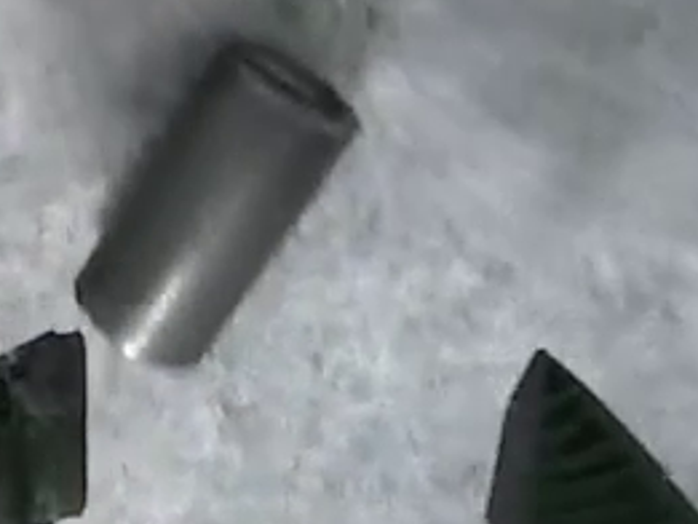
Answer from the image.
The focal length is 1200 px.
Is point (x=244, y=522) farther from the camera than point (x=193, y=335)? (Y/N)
Y

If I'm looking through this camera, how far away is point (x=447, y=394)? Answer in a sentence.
Relative to the camera, point (x=447, y=394) sits at a depth of 6.1 inches.

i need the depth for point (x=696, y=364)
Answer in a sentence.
The depth at point (x=696, y=364) is 6.1 inches.

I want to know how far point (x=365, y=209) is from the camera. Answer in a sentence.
The depth at point (x=365, y=209) is 5.7 inches.

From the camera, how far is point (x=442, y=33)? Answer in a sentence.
The depth at point (x=442, y=33) is 5.4 inches.

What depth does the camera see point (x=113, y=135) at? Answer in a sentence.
The camera sees point (x=113, y=135) at a depth of 5.5 inches.

